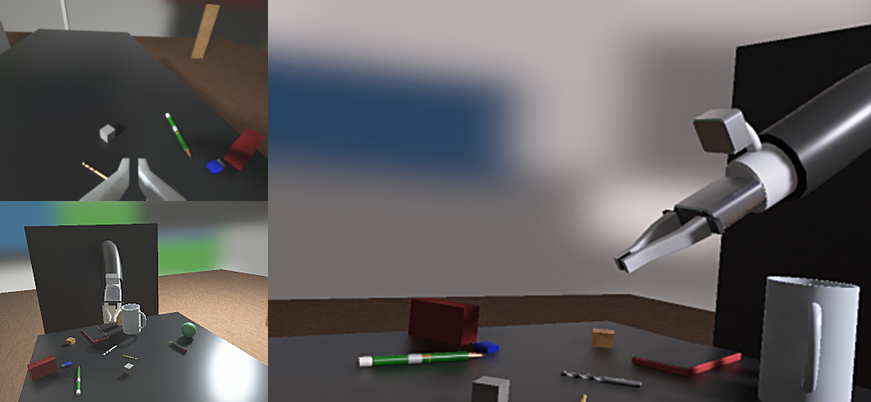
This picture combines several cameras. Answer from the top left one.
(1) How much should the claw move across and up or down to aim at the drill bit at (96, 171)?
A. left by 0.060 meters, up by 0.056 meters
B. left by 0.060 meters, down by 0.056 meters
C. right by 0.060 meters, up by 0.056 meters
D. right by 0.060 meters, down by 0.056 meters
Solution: B
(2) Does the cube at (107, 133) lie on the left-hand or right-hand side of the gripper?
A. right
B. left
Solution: B
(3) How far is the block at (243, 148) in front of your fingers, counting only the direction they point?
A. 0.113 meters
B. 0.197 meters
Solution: A
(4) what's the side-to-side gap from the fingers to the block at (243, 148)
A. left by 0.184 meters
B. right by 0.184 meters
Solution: B
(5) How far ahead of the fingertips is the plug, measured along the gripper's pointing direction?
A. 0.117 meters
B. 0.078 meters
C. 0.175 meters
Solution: A
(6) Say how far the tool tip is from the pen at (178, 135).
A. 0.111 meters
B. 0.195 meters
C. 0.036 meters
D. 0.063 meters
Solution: B
